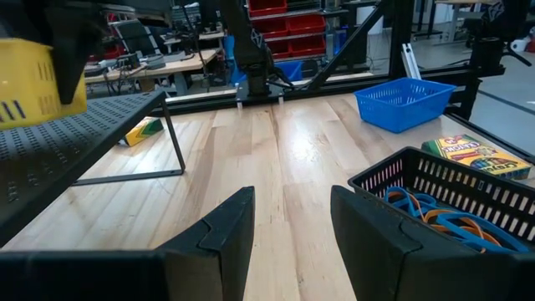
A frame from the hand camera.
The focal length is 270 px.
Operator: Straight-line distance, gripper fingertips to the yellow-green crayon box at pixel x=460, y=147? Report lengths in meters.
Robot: 0.358
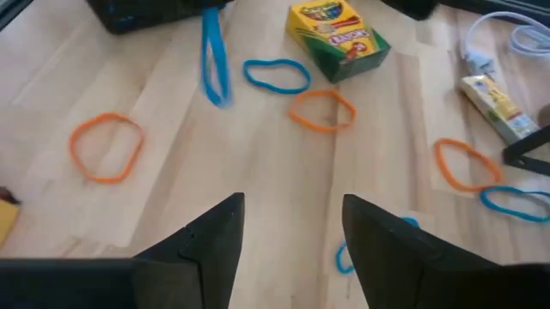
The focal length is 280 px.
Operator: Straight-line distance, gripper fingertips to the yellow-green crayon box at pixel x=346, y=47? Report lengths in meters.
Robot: 0.227
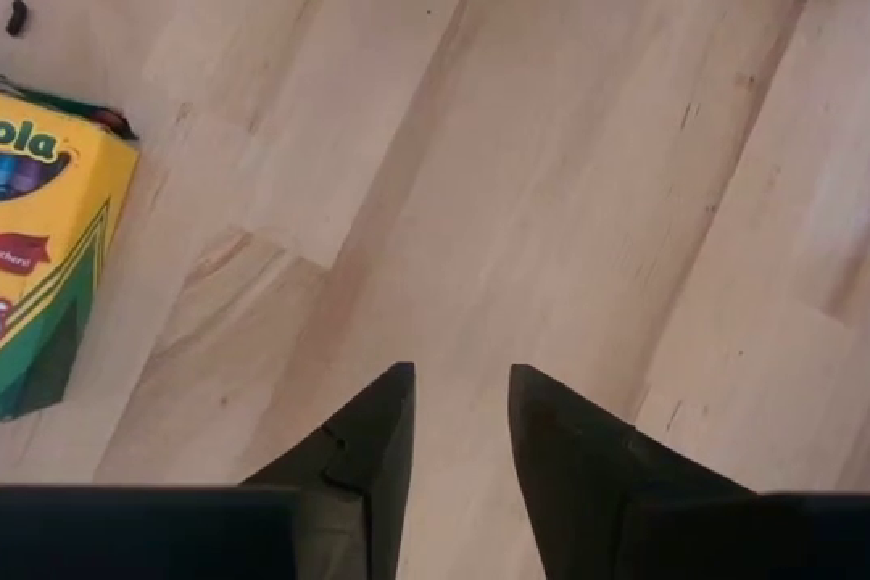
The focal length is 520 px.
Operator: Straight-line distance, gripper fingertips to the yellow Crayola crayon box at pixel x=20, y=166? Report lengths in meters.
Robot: 0.154
